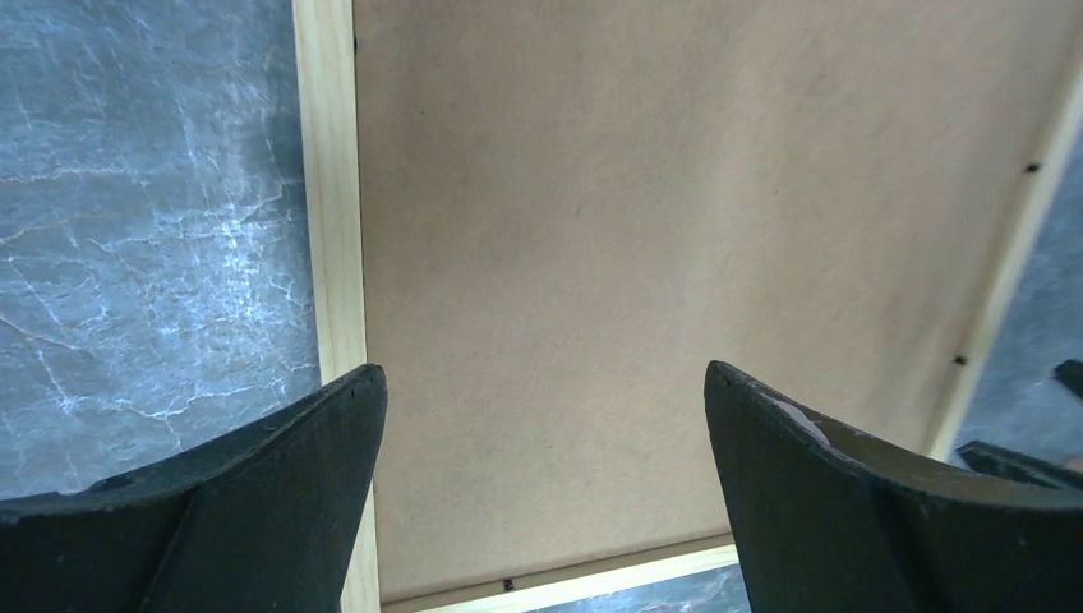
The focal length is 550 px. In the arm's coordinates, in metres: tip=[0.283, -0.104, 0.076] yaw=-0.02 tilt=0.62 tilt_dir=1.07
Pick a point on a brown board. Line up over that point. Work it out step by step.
Brown board: pixel (682, 184)
Going straight down, the gripper lands at: (491, 303)
Gap right in the picture ≈ 0.076 m
Gap up in the picture ≈ 0.041 m
Picture right, in the arm's axes = (cos(yaw), sin(yaw)) = (cos(-0.02), sin(-0.02)) = (1.000, -0.020)
Picture up, in the arm's axes = (-sin(yaw), cos(yaw)) = (0.020, 1.000)
Move = gap right × picture right + gap up × picture up = 0.076 × (1.000, -0.020) + 0.041 × (0.020, 1.000) = (0.077, 0.039) m
Goal = tip + move = (0.283, -0.104) + (0.077, 0.039) = (0.360, -0.065) m
Distance to move = √(0.077² + 0.039²) = 0.086 m
Already lined up (within 0.02 m)? 0.086 ≥ 0.02, so no
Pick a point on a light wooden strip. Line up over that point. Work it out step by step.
Light wooden strip: pixel (332, 69)
Going straight down, the gripper lands at: (491, 303)
Gap right in the picture ≈ -0.046 m
Gap up in the picture ≈ 0.079 m
Picture right, in the arm's axes = (cos(yaw), sin(yaw)) = (cos(-0.02), sin(-0.02)) = (1.000, -0.020)
Picture up, in the arm's axes = (-sin(yaw), cos(yaw)) = (0.020, 1.000)
Move = gap right × picture right + gap up × picture up = -0.046 × (1.000, -0.020) + 0.079 × (0.020, 1.000) = (-0.044, 0.080) m
Goal = tip + move = (0.283, -0.104) + (-0.044, 0.080) = (0.239, -0.024) m
Distance to move = √((-0.044)² + 0.080²) = 0.091 m
Already lined up (within 0.02 m)? 0.091 ≥ 0.02, so no
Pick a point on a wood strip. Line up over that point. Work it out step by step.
Wood strip: pixel (1040, 184)
Going straight down, the gripper lands at: (491, 303)
Gap right in the picture ≈ 0.280 m
Gap up in the picture ≈ 0.032 m
Picture right, in the arm's axes = (cos(yaw), sin(yaw)) = (cos(-0.02), sin(-0.02)) = (1.000, -0.020)
Picture up, in the arm's axes = (-sin(yaw), cos(yaw)) = (0.020, 1.000)
Move = gap right × picture right + gap up × picture up = 0.280 × (1.000, -0.020) + 0.032 × (0.020, 1.000) = (0.281, 0.026) m
Goal = tip + move = (0.283, -0.104) + (0.281, 0.026) = (0.564, -0.078) m
Distance to move = √(0.281² + 0.026²) = 0.282 m
Already lined up (within 0.02 m)? 0.282 ≥ 0.02, so no
